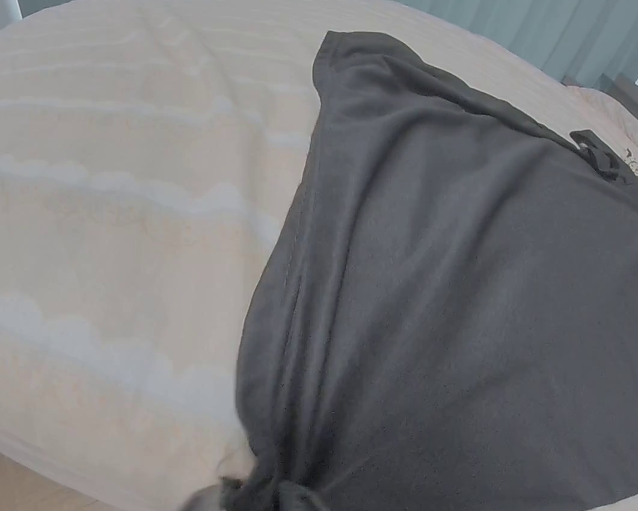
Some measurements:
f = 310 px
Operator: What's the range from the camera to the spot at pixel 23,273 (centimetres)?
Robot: 9.1 centimetres
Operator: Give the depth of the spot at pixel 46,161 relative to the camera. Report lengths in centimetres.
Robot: 13.4 centimetres
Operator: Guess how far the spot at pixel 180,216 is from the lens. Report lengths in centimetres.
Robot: 12.8 centimetres
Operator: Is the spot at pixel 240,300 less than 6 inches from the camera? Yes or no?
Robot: yes
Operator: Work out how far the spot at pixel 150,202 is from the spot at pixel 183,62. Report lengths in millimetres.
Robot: 182 millimetres
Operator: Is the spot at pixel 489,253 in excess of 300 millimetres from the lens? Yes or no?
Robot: no
